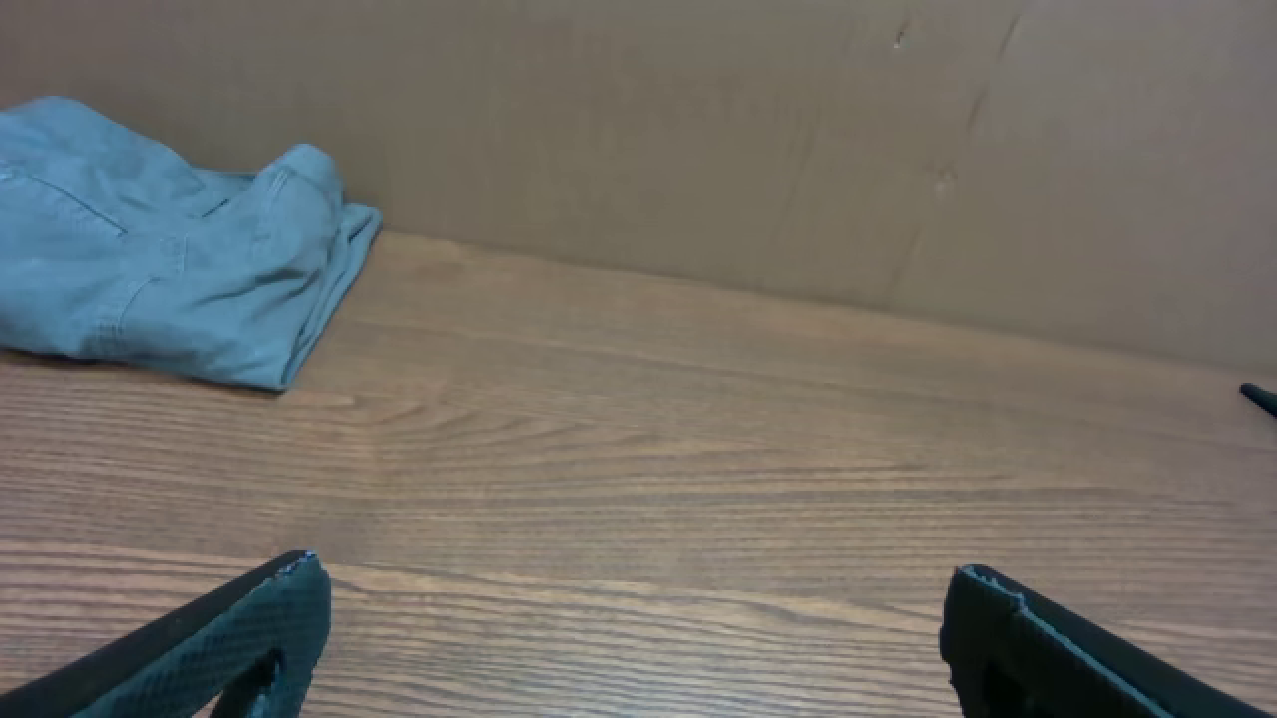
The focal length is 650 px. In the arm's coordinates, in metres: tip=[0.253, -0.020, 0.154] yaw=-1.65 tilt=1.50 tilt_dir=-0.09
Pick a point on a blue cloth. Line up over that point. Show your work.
Blue cloth: pixel (180, 266)
Going straight down, the gripper lands: below the image
Error right in the image ≈ -0.250 m
Error up in the image ≈ 0.287 m
Image right, in the arm's axes = (cos(yaw), sin(yaw)) = (cos(-1.65), sin(-1.65)) = (-0.079, -0.997)
Image up, in the arm's axes = (-sin(yaw), cos(yaw)) = (0.997, -0.079)
Move = error right * image right + error up * image up = -0.250 * (-0.079, -0.997) + 0.287 * (0.997, -0.079) = (0.306, 0.227) m
New position = tip + move = (0.253, -0.020) + (0.306, 0.227) = (0.559, 0.207) m
Distance to move = sqrt(0.306^2 + 0.227^2) = 0.381 m
Lined up before the move (within 0.02 m)? 0.381 >= 0.02, so no
